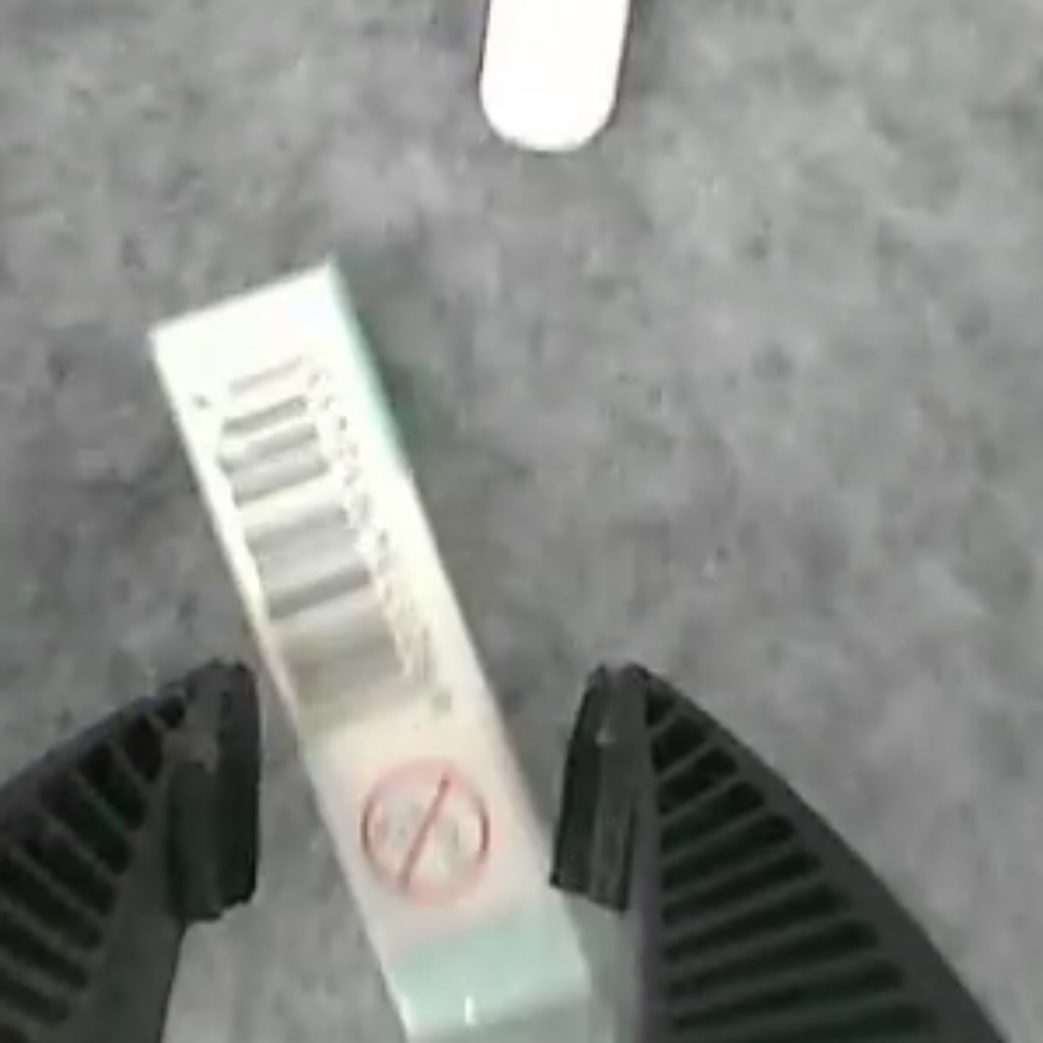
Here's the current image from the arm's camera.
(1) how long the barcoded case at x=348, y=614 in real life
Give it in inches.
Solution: Maybe 2.3 inches.
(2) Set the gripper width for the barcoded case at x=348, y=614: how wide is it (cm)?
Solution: Around 1.6 centimetres, I'd say.
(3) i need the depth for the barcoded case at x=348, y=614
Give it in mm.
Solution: Maybe 122 millimetres.
